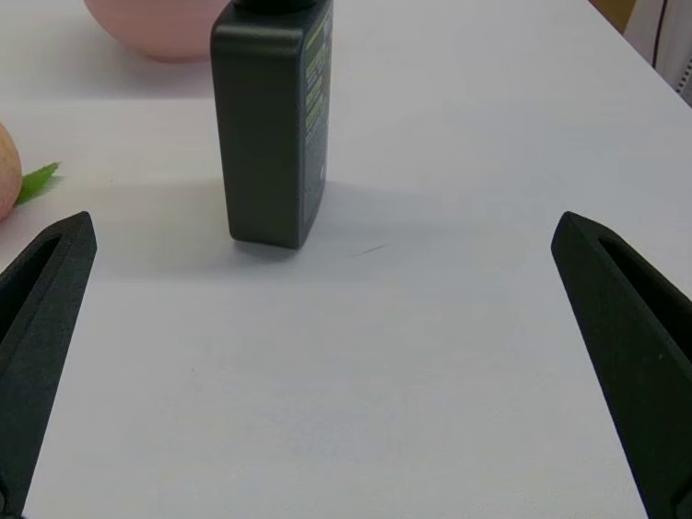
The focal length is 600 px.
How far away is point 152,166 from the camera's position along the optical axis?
0.342 meters

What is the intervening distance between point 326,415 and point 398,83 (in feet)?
0.893

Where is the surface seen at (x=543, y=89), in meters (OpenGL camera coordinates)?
(0.134, 0.118, -0.432)

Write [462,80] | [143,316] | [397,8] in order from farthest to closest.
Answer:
[397,8], [462,80], [143,316]

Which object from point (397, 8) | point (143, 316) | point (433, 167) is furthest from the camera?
point (397, 8)

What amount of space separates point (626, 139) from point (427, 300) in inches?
7.72

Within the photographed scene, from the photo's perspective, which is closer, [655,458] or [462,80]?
[655,458]

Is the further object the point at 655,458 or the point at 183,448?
the point at 183,448

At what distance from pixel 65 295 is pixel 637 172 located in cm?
34.5

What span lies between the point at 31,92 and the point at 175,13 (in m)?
0.122

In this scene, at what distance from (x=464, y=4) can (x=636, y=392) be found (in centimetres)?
50.0

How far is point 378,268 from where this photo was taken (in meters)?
0.295

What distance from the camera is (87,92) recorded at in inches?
15.69

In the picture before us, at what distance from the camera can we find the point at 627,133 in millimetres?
396

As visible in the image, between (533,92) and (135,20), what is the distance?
0.901ft

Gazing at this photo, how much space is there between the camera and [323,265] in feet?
0.963

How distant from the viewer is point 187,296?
27.3 centimetres

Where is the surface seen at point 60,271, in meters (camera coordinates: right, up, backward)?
(-0.052, -0.002, -0.103)

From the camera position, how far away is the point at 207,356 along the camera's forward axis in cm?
25.0

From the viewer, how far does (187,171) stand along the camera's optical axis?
0.341 m

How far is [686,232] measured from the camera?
1.085 ft

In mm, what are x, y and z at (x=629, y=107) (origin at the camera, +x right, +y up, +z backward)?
(186, 101, -421)

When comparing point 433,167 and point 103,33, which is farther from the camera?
point 103,33
